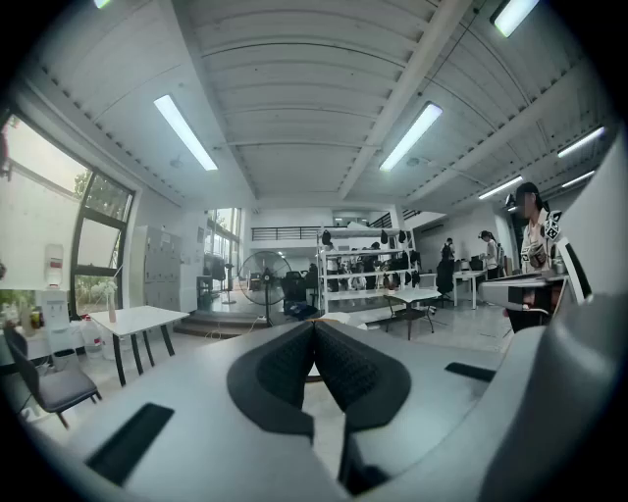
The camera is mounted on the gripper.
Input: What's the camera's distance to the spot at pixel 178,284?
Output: Depth: 279.6 cm.
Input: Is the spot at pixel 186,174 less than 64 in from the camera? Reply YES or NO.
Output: NO
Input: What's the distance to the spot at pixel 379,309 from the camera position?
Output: That's 366.3 cm.
